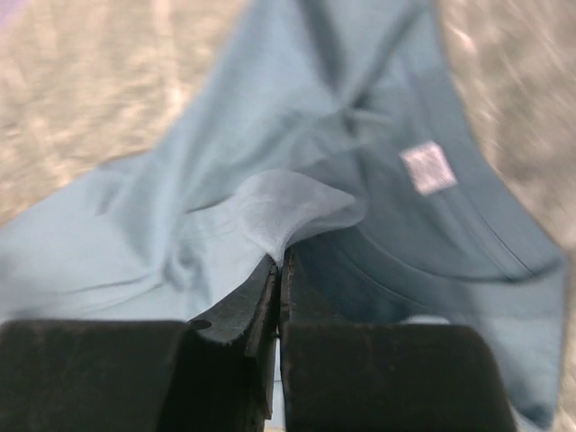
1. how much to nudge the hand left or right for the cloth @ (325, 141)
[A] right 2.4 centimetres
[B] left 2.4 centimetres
[A] right 2.4 centimetres
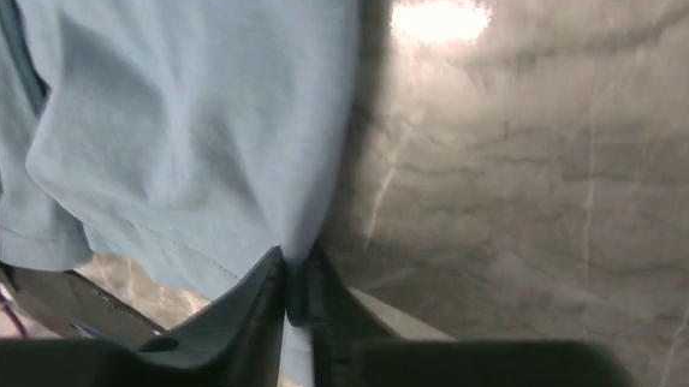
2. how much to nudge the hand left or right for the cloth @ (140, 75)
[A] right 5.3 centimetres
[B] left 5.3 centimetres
[B] left 5.3 centimetres
